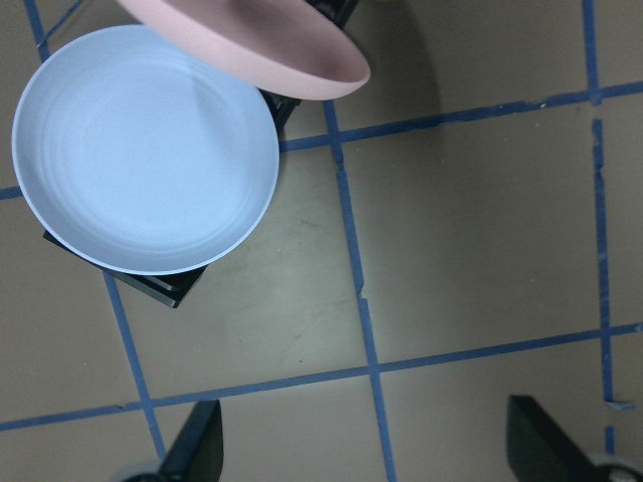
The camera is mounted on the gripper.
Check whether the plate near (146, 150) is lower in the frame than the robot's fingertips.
no

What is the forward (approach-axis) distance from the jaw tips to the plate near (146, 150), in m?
about 0.253 m

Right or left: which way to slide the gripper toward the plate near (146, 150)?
left

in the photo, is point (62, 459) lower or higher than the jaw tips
lower

